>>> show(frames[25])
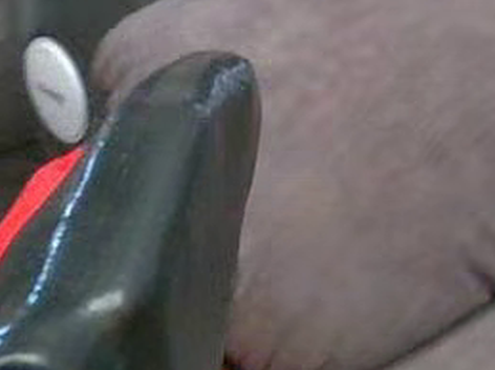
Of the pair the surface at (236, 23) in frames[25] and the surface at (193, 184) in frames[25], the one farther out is the surface at (236, 23) in frames[25].
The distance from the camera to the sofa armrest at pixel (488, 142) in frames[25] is 418 millimetres.
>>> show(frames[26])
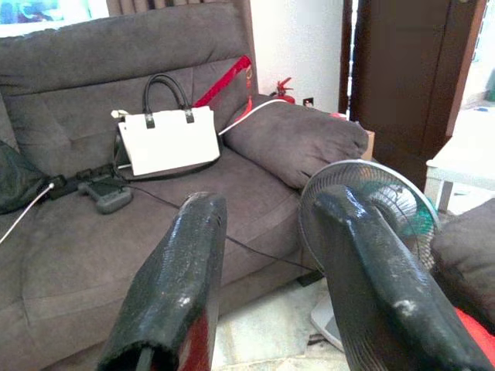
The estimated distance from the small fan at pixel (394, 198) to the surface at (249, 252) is 374 millimetres.
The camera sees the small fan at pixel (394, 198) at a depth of 637 millimetres.
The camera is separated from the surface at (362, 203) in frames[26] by 84 millimetres.
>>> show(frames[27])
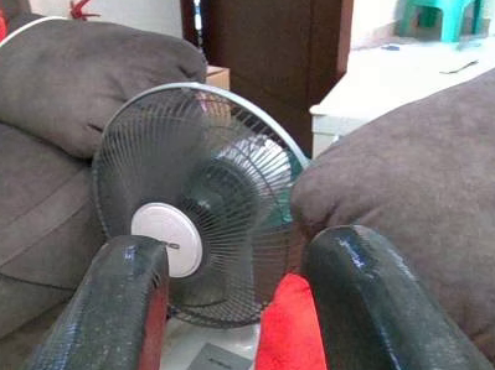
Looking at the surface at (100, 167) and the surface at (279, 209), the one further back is the surface at (100, 167).
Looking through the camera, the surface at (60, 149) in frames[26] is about 959 millimetres away.
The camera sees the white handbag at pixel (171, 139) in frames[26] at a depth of 955 millimetres.
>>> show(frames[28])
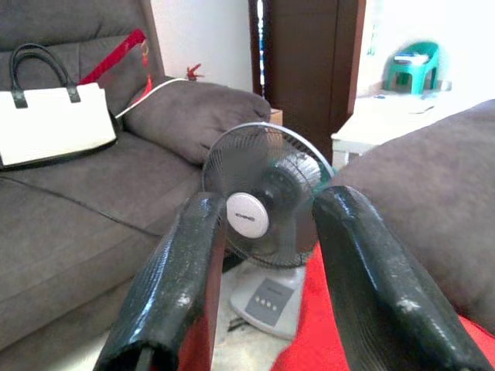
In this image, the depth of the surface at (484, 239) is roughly 352 millimetres.
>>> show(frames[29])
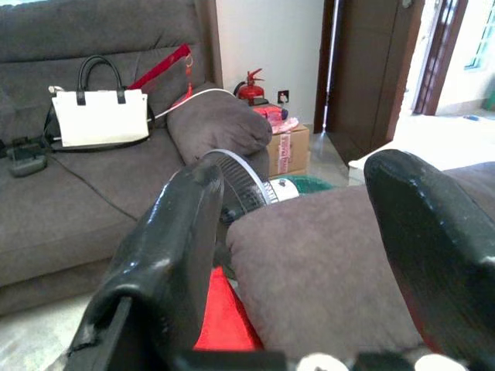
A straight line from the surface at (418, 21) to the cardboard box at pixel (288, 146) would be 600 millimetres long.
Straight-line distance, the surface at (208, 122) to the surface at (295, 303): 643 millimetres.
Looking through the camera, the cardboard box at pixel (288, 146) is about 1191 millimetres away.
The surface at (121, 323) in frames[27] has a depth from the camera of 63 millimetres.
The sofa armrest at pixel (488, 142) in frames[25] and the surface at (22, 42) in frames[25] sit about 499 millimetres from each other.
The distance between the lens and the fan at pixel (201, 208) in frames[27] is 604 millimetres.
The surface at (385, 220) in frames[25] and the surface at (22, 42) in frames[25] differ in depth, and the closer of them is the surface at (385, 220) in frames[25].
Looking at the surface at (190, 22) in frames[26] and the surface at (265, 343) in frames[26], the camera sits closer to the surface at (265, 343) in frames[26].
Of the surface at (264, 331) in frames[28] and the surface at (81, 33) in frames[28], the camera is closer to the surface at (264, 331) in frames[28].
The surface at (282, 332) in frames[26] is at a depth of 924 millimetres.
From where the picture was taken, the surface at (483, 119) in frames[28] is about 606 millimetres away.
